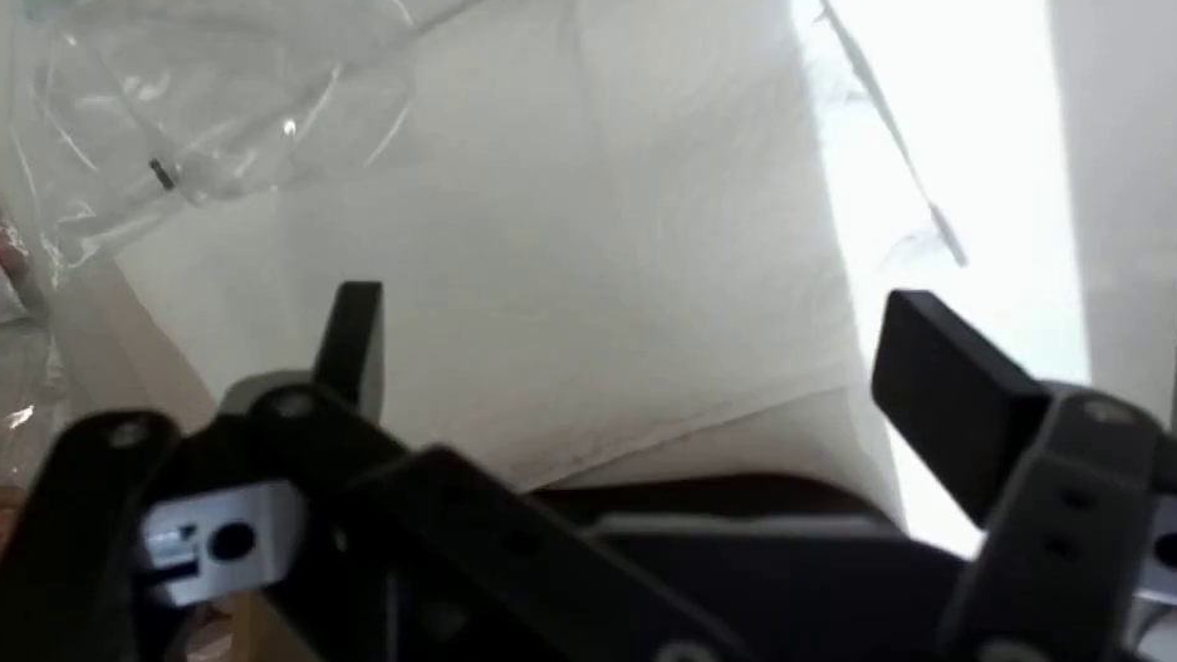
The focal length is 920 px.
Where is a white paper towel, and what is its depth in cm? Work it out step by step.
Pixel: (629, 233)
Endpoints: (420, 39), (660, 441)
Apparent span = sqrt((660 - 420)**2 + (441 - 39)**2) = 468 px
Actual span ~ 18.1 cm
Distance from the camera = focal length * actual span / apparent span = 920 * 18.1 / 468 = 35.6 cm
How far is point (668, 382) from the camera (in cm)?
35.1
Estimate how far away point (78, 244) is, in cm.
38.5
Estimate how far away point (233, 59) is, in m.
0.335
